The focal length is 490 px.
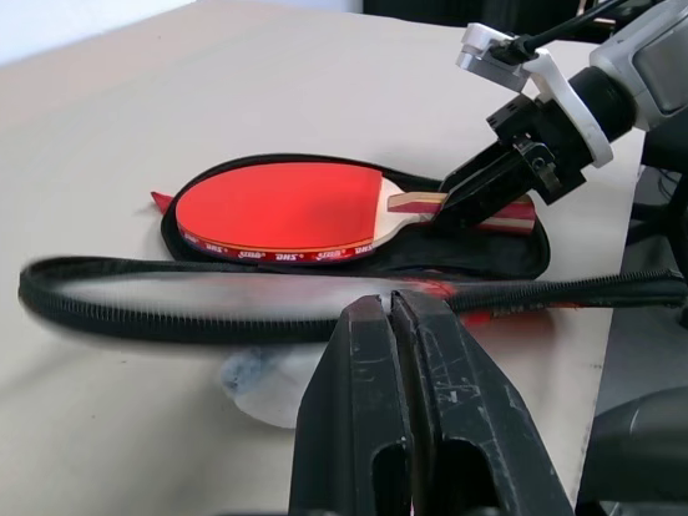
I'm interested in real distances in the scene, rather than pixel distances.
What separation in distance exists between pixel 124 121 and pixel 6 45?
33.0 centimetres

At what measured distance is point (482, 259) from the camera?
0.946 feet

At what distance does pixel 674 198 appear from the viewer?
1087mm

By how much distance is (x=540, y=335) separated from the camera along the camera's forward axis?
254 mm

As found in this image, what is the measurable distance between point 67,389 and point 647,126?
32.8 centimetres

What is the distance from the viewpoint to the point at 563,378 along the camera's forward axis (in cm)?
23.7

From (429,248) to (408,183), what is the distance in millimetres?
75

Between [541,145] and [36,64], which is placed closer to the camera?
[541,145]

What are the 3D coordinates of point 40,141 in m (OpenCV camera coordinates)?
(-0.253, -0.097, 0.402)

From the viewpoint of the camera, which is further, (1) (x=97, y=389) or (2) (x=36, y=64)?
(2) (x=36, y=64)

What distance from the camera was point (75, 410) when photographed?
0.728 feet

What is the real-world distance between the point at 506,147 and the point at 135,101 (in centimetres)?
35.7

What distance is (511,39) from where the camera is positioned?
9.99 inches

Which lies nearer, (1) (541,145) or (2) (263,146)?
(1) (541,145)

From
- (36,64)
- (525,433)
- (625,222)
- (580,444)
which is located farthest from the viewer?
(36,64)

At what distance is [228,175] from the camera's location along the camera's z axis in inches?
12.77

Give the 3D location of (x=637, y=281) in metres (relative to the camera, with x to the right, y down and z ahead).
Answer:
(0.102, 0.008, 0.170)

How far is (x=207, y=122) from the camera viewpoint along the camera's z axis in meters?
0.432

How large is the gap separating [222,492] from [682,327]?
114.9 cm

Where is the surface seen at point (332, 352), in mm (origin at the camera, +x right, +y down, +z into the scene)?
(-2, 14, 76)

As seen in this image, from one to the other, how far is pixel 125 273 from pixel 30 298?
23mm

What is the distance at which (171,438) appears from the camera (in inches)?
8.35

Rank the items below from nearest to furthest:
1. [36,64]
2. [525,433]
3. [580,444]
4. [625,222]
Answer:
[525,433] → [580,444] → [625,222] → [36,64]
